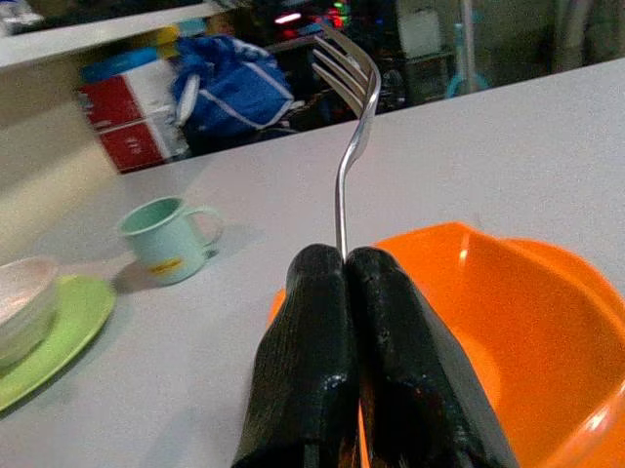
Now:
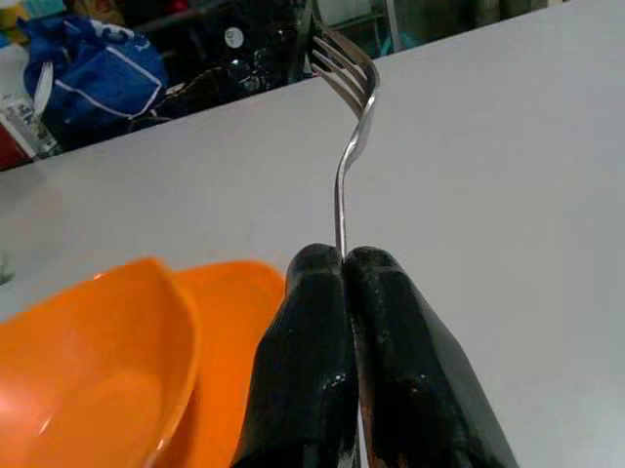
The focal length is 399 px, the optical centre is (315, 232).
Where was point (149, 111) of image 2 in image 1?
[280, 122]
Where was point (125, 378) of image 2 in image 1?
hidden
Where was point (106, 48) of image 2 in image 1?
[246, 64]
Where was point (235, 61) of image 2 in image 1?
hidden
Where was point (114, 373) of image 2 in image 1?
hidden
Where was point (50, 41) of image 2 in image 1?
[199, 56]
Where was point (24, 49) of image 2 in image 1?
[170, 63]
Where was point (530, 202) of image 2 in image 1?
out of view
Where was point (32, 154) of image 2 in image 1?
[168, 156]
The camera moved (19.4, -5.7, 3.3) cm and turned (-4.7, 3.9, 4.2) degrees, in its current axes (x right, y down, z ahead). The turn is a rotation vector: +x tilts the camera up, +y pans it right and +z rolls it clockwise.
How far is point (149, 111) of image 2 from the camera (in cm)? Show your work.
Same point in image 1: (280, 122)
Lens distortion: small
Corrected for the turn = (280, 122) rotated by (4.7, -3.9, -4.2) degrees = (242, 89)
Disparity in x = 242 − 149 = 93 px
Pixels from centre = 242 − 315 = -73 px
Depth = (focal length × move right − pixels from centre × move ahead) ÷ disparity = (399 × 19.4 − (-73) × 3.3) ÷ 93 = (7740.6 − (-240.9)) ÷ 93 = 7981.5 ÷ 93 = 85.8 cm
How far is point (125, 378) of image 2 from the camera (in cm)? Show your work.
Same point in image 1: hidden, so can't triangulate
Estimated depth ≈ 25.6 cm
